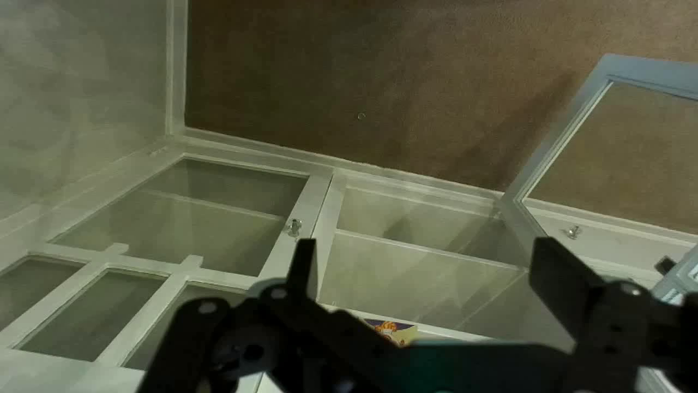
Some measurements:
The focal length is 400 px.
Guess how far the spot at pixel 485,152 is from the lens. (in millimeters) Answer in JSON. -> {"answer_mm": 1235}
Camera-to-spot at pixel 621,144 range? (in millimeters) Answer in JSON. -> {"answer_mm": 1035}
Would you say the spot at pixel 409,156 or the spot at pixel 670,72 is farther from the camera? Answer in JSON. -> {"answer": "spot at pixel 409,156"}
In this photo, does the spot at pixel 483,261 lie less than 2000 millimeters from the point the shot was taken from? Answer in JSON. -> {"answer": true}
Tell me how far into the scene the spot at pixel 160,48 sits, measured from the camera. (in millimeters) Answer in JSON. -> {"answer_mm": 1091}
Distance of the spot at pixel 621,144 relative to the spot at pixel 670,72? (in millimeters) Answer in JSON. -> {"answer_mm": 269}
